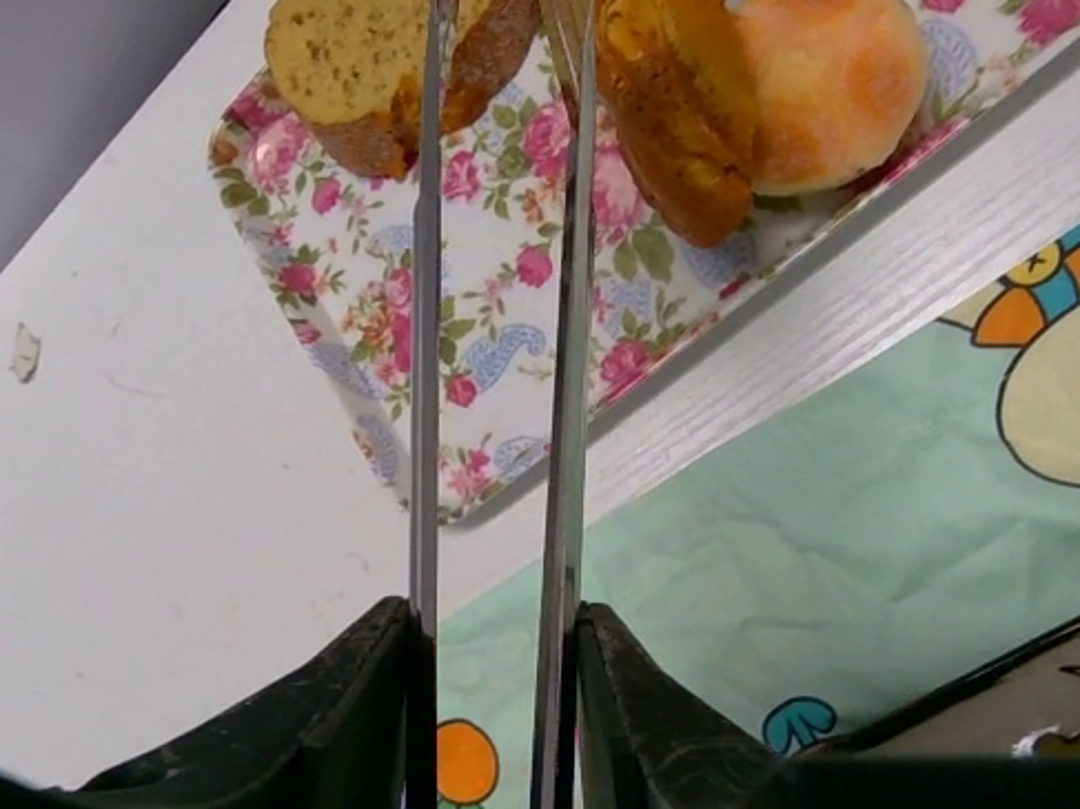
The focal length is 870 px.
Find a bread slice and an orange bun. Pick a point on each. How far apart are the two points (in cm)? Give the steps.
Bread slice: pixel (673, 72), depth ≈ 24.6 cm
Orange bun: pixel (837, 49), depth ≈ 24.3 cm
Offset across the image ≈ 4.6 cm
Depth offset = 24.6 - 24.3 = 0.3 cm
Straight-line distance = sqrt(offset across the image^2 + depth offset^2) = sqrt(4.6^2 + 0.3^2) = 4.6 cm
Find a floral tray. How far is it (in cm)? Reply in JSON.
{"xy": [329, 231], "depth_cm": 36.5}
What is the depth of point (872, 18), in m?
0.24
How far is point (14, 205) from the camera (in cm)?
45.1
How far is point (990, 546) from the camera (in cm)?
25.8
